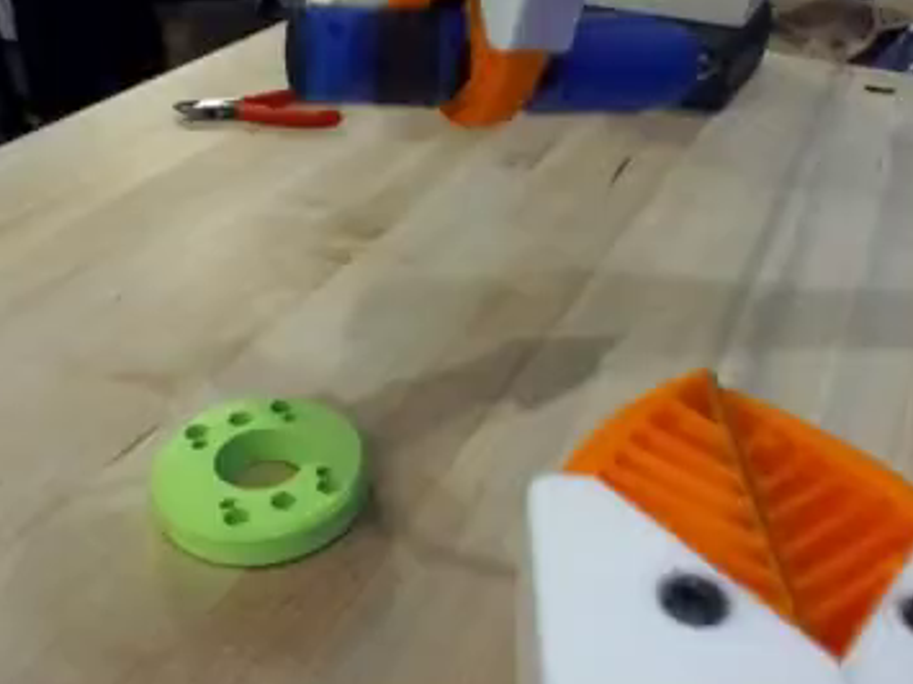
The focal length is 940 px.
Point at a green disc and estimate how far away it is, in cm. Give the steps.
Position in the image: (261, 484)
Edge pixels: (153, 483), (366, 483)
Span in the image = 366 - 153 = 213 px
Actual span: about 8.6 cm
Depth = focal length * actual span / span in the image = 940 * 8.6 / 213 = 38.0 cm
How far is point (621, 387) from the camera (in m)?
0.476
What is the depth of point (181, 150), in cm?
69.6
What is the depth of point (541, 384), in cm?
47.5
